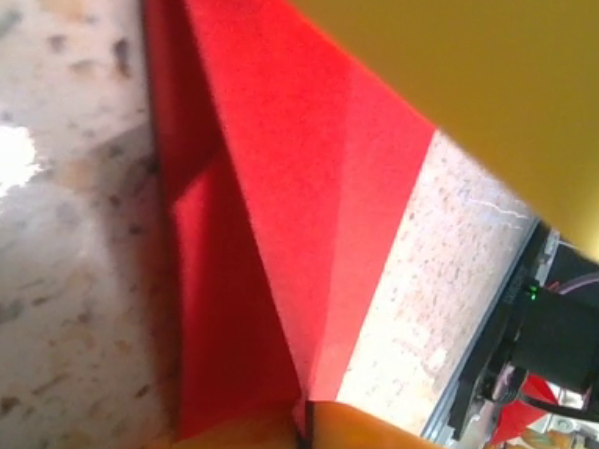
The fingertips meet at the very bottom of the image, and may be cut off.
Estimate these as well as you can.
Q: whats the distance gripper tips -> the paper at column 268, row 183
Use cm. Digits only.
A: 4.3
